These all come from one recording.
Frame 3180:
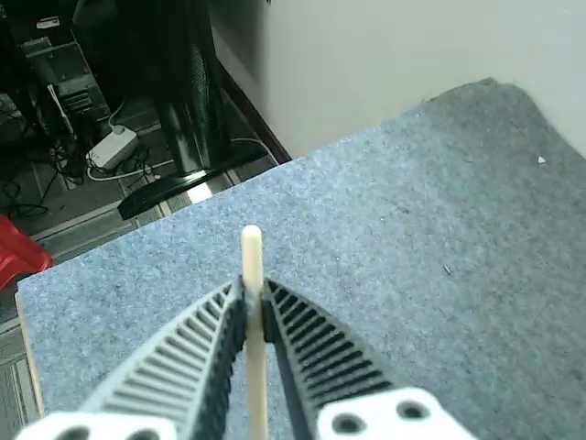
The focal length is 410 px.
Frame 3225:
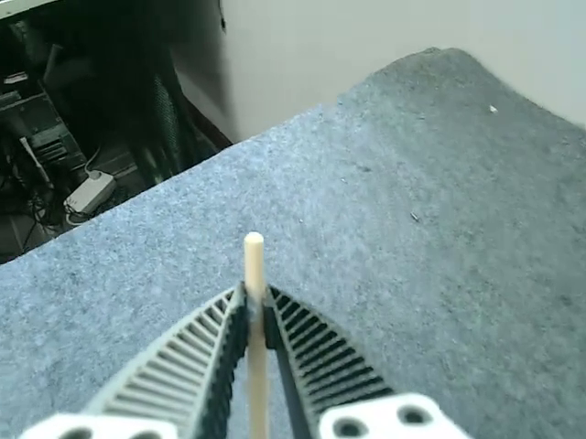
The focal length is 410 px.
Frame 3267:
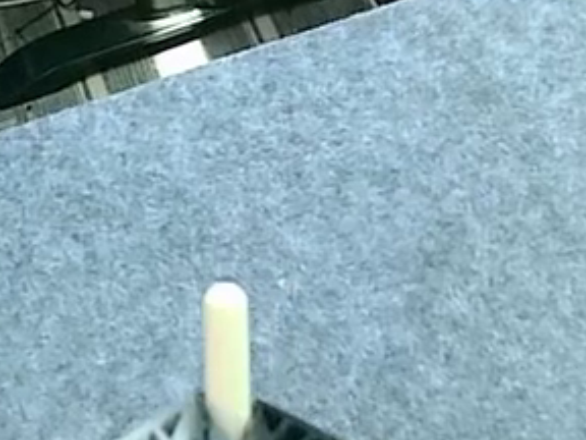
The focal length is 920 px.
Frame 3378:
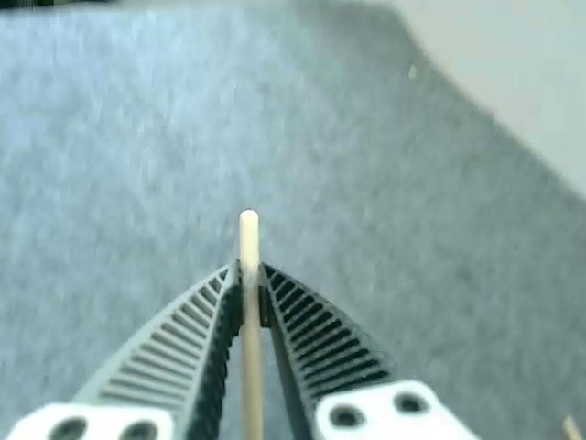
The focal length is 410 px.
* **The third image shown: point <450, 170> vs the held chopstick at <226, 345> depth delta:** 0.193 metres
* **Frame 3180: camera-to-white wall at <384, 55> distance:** 0.753 metres
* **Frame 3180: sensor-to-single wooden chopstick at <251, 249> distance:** 0.125 metres
